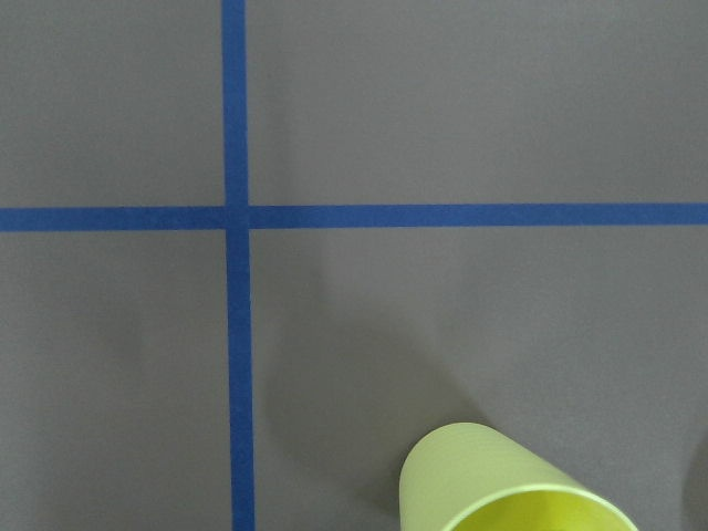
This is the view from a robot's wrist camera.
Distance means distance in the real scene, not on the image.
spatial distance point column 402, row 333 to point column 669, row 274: 124 mm
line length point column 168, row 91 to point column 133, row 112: 17 mm
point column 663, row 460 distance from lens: 236 mm
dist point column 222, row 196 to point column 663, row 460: 231 mm
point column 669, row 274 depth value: 231 mm
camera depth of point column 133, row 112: 211 mm
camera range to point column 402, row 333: 224 mm
